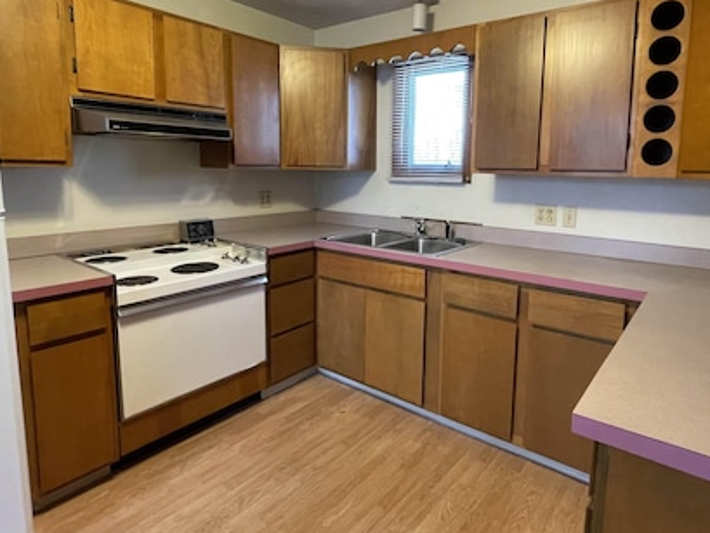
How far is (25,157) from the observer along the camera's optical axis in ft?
6.26

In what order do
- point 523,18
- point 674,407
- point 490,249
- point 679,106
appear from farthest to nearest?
point 490,249
point 523,18
point 679,106
point 674,407

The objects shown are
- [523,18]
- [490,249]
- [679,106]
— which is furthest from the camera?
[490,249]

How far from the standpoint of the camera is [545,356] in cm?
195

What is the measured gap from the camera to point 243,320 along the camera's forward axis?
2.46 metres

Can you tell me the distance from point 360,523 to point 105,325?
1.30m

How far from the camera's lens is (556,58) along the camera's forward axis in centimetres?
193

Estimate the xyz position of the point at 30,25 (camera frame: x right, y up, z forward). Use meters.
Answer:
(-1.31, 0.99, 1.82)

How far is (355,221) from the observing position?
10.9ft

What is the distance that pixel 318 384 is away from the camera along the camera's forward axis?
2.91m

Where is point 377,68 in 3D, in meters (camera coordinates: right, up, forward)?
(0.17, 1.39, 2.98)

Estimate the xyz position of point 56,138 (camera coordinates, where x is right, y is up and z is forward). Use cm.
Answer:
(-128, 57, 198)

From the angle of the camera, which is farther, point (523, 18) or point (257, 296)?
point (257, 296)

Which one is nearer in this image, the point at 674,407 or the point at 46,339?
the point at 674,407

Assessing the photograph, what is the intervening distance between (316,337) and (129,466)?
3.81ft

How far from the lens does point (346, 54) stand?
110 inches

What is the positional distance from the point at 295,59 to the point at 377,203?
1105 mm

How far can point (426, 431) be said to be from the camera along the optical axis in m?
2.41

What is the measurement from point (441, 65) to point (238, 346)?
6.70 ft

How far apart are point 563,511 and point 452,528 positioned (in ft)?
1.53

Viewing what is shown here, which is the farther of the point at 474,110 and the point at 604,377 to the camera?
the point at 474,110

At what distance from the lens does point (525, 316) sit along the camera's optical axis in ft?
6.52

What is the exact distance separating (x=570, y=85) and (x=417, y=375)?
5.42 ft
